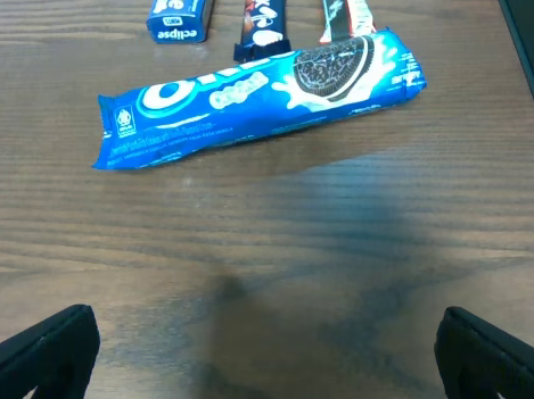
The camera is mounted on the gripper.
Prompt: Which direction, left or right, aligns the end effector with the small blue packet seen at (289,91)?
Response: Right

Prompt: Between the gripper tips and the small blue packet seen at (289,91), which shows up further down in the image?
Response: The gripper tips

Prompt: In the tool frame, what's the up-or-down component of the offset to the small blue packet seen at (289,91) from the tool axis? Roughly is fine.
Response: Up 4 centimetres

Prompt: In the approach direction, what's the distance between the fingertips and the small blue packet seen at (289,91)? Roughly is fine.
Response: 13 centimetres

